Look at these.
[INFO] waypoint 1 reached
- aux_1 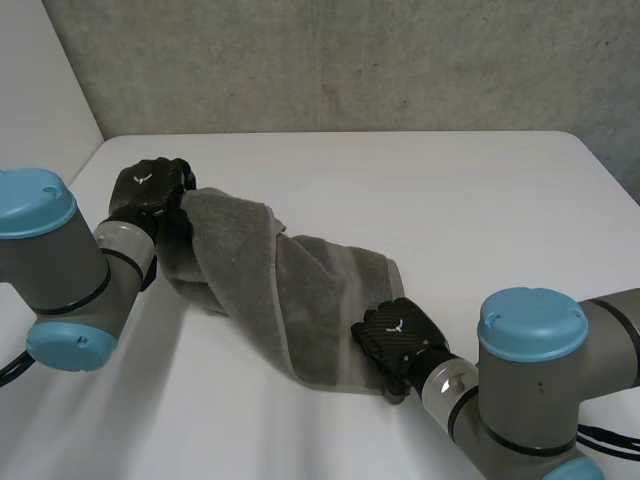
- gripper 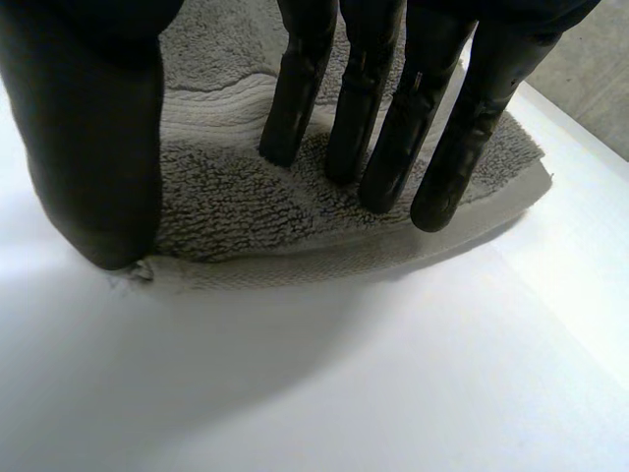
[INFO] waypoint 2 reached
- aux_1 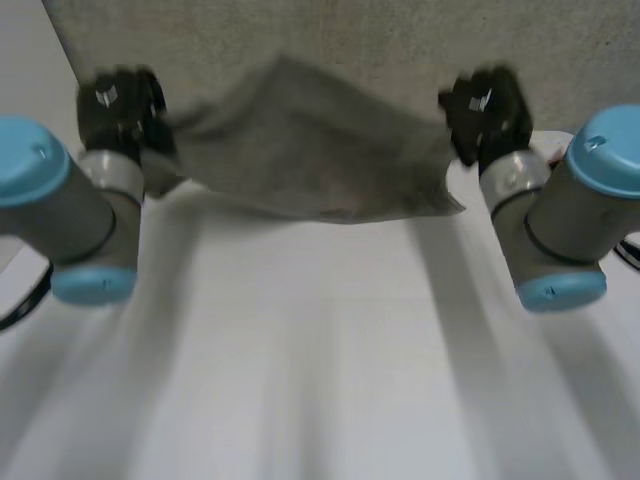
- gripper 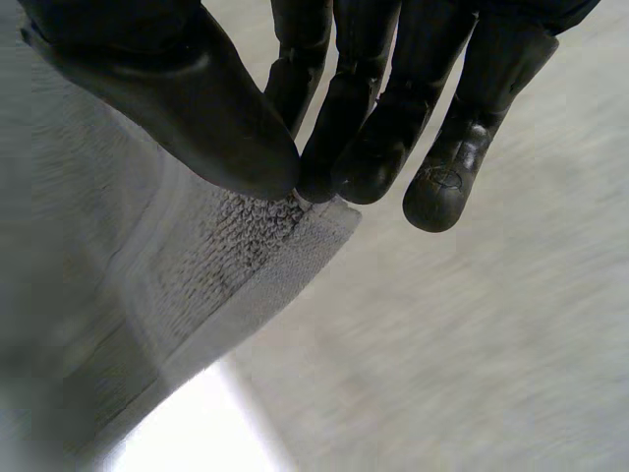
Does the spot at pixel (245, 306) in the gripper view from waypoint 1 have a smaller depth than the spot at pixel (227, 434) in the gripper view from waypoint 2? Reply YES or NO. YES
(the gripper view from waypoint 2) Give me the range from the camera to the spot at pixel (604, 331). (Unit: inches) about 20.3 inches
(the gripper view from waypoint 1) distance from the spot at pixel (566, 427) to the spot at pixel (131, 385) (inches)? about 5.4 inches
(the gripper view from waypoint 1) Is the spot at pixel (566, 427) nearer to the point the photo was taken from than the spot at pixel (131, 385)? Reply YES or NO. NO
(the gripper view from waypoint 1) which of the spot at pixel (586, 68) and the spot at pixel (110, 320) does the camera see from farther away the spot at pixel (586, 68)
